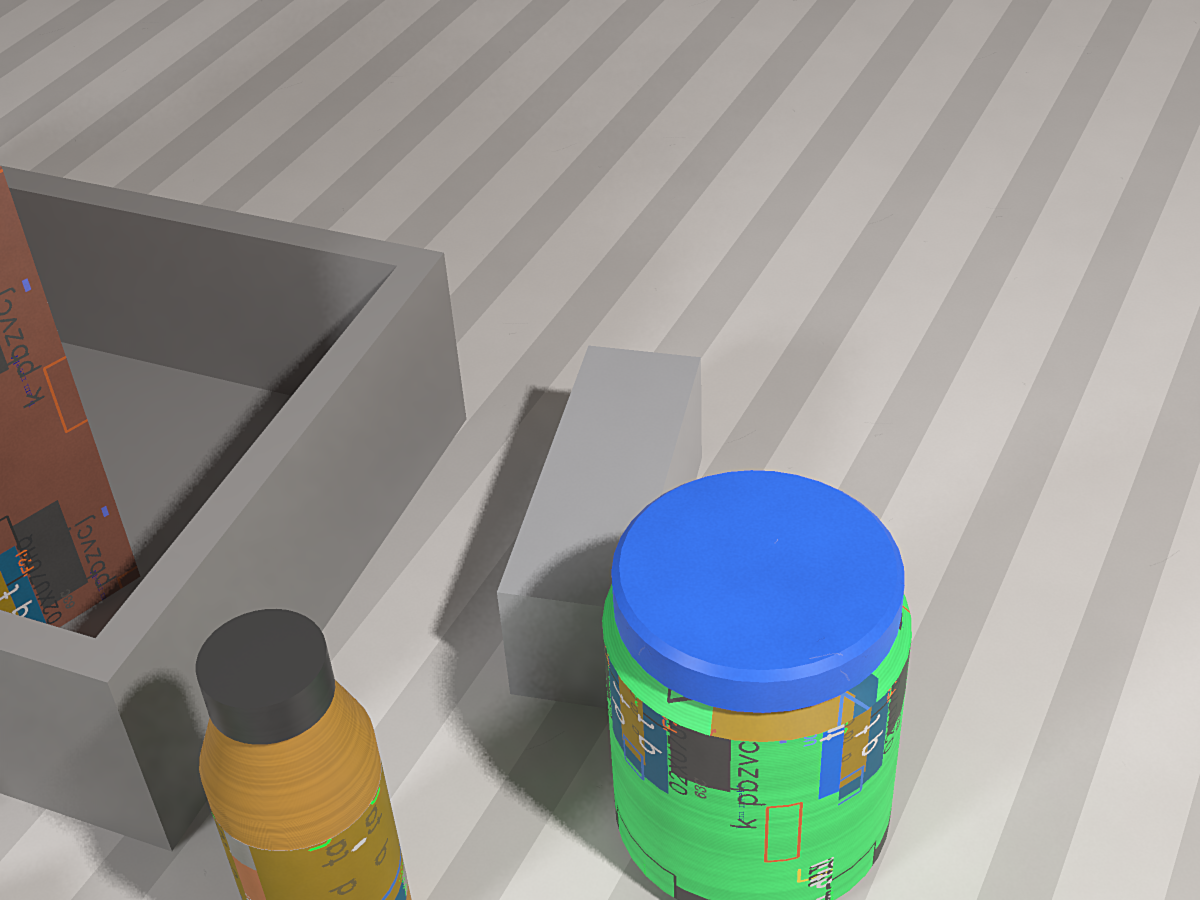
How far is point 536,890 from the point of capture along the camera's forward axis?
0.46 metres

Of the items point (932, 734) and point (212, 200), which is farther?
point (212, 200)

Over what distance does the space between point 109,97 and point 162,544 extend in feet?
1.07

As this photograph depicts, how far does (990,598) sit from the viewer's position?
52.9 cm

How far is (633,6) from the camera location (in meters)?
0.84

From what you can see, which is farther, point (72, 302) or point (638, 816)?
point (72, 302)

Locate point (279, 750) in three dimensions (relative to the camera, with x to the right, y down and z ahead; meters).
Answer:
(-0.074, 0.069, 0.377)

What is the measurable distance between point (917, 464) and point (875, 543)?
17.7cm

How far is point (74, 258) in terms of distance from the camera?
2.014 feet

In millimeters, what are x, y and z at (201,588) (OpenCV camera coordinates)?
(-111, 38, 456)

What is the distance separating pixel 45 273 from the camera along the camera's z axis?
2.054 ft

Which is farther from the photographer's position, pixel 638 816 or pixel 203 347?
pixel 203 347

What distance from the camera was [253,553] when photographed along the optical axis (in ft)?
1.57

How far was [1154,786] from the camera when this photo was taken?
1.550 ft

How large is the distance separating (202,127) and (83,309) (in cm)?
17.4

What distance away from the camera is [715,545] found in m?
0.41

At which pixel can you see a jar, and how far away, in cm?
(755,687), 38.0 cm

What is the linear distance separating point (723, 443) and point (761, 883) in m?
0.20
